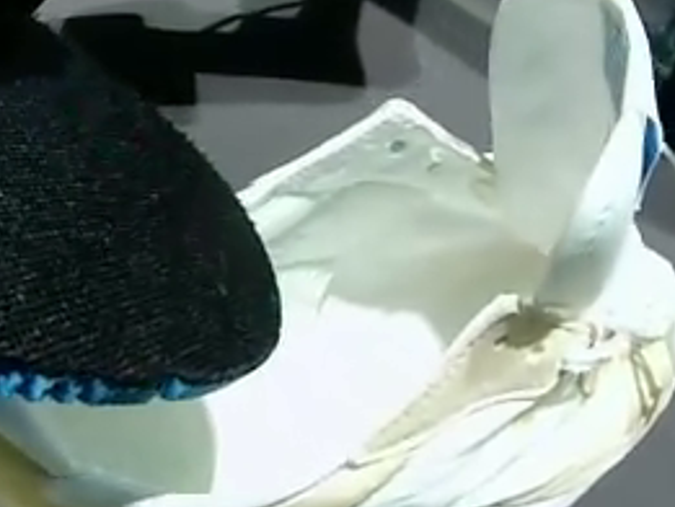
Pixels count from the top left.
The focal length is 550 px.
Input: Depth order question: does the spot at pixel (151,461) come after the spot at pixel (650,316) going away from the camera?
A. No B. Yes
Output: A.
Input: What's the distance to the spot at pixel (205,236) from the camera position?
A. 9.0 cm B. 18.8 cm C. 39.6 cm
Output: A.
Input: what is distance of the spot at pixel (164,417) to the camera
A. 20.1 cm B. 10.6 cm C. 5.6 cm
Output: B.
